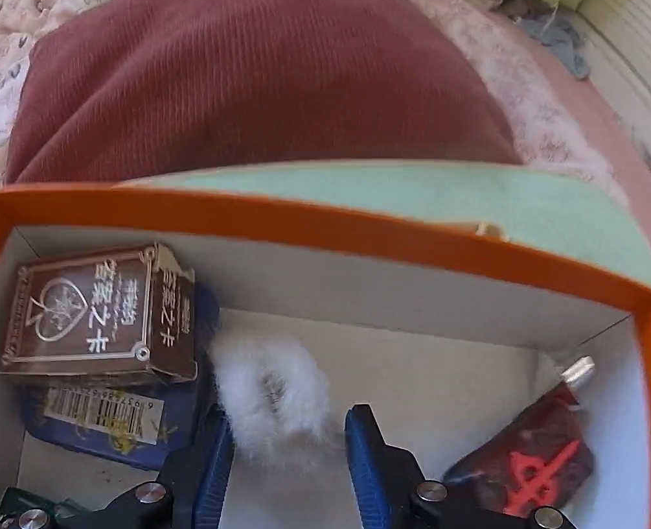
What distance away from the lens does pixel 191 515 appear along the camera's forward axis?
2.58 inches

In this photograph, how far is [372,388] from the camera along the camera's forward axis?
15.7 centimetres

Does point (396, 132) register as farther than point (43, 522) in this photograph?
Yes

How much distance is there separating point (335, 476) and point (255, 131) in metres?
0.175

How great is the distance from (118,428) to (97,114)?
0.568 feet

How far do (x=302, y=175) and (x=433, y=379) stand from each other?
123mm

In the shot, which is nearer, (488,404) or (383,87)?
(488,404)

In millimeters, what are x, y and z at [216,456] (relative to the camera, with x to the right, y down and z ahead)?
(-27, 47, 89)

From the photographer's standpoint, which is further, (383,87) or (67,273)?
(383,87)

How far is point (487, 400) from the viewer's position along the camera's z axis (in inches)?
6.36

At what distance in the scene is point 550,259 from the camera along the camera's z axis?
12.6 cm

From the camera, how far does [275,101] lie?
0.208 metres

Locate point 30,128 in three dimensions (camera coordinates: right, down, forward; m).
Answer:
(-0.192, -0.101, 0.205)

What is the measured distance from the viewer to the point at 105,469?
12.2cm

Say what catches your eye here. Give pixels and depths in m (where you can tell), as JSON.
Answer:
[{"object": "white fluffy puff", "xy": [269, 393]}, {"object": "blue pack", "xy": [120, 426], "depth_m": 0.116}, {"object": "red pouch", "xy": [522, 465]}, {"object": "burgundy pillow", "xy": [257, 63], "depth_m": 0.202}, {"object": "orange box", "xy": [289, 219], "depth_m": 0.122}, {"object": "brown card pack", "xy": [94, 316], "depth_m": 0.115}]

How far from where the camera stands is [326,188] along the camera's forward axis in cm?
21.1

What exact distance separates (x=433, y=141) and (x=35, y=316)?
0.233 metres

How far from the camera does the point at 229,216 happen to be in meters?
0.121
